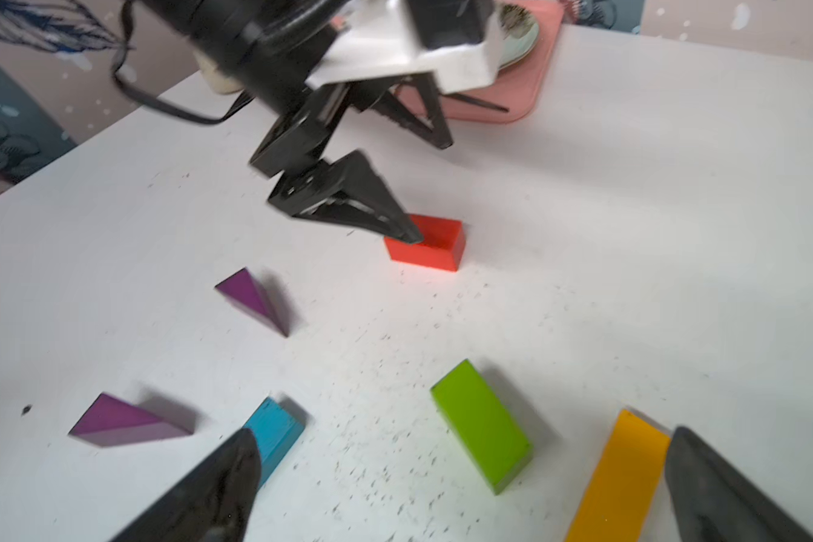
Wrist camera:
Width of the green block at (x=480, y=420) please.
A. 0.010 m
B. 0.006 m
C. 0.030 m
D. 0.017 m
C
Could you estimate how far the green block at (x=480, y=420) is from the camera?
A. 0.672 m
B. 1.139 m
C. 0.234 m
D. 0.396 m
C
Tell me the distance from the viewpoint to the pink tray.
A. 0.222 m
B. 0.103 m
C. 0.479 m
C
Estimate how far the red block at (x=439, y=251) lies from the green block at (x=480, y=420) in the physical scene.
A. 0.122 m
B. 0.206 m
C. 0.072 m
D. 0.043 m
A
